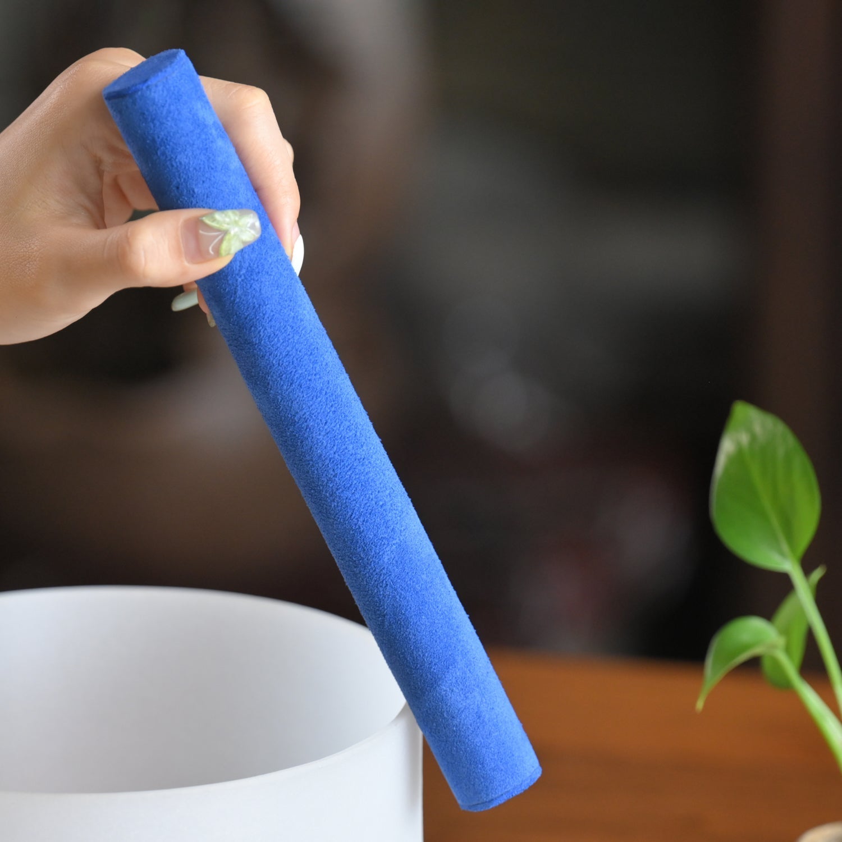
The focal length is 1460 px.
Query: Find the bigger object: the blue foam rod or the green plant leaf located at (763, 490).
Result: The blue foam rod.
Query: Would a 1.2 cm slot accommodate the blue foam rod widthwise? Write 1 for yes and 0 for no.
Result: 0
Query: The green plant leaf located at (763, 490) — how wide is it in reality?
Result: About 3.9 cm.
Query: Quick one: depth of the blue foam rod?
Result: About 37.6 cm.
